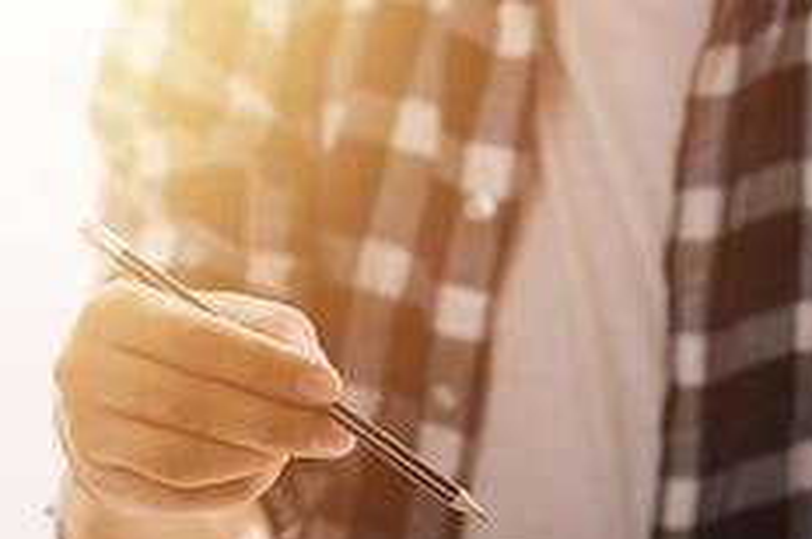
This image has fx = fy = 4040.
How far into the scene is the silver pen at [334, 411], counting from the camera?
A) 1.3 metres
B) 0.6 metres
A
